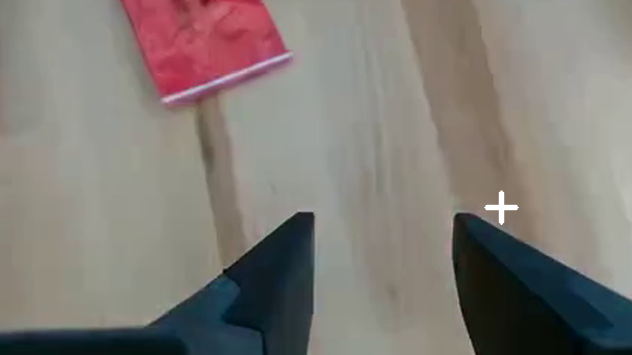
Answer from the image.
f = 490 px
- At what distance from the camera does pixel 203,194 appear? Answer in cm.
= 17.2
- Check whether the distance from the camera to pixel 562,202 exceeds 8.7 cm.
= yes
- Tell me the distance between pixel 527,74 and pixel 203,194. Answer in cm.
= 13.5
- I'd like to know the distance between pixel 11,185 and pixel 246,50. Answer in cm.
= 9.0
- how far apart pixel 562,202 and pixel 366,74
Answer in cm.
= 9.2
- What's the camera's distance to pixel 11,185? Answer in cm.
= 16.6
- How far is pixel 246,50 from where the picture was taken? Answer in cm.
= 17.8
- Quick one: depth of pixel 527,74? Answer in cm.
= 19.1
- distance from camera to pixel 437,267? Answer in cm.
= 17.8
